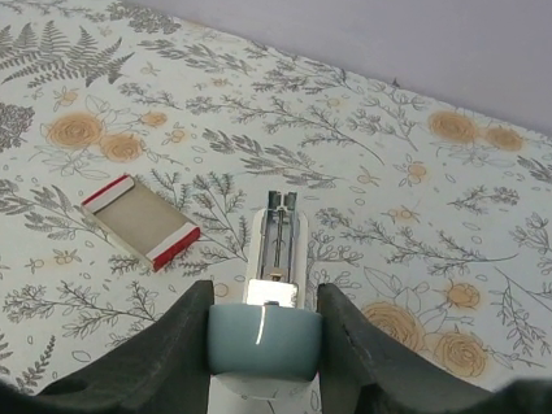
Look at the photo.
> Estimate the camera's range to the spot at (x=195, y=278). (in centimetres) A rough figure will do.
29 centimetres
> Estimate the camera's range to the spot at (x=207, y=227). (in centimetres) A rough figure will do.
32 centimetres
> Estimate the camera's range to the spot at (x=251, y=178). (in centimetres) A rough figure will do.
35 centimetres
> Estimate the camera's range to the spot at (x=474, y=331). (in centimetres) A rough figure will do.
28 centimetres
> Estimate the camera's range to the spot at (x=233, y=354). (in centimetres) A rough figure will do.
12 centimetres
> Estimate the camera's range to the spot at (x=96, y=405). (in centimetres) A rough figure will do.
6 centimetres
